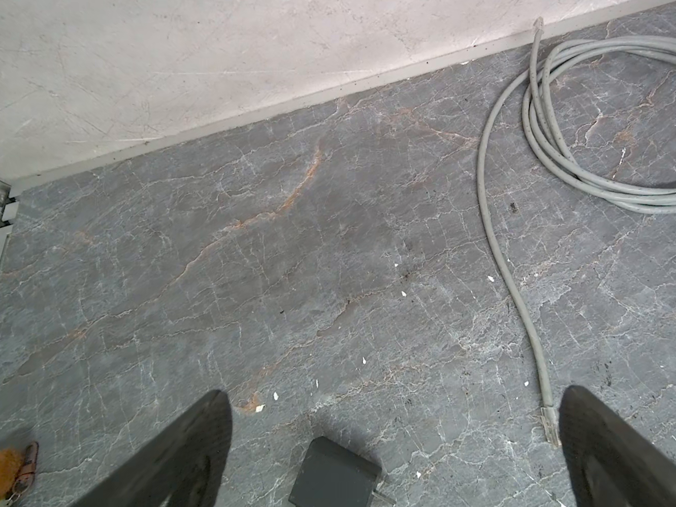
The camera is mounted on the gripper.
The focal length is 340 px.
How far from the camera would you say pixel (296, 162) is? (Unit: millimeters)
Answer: roughly 357 millimeters
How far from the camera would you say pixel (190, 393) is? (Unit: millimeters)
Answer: roughly 310 millimeters
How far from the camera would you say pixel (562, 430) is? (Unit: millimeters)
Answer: roughly 90 millimeters
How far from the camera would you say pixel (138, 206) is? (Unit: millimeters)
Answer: roughly 393 millimeters
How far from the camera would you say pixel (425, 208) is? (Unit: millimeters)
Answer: roughly 302 millimeters
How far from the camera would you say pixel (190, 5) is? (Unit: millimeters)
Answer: roughly 318 millimeters
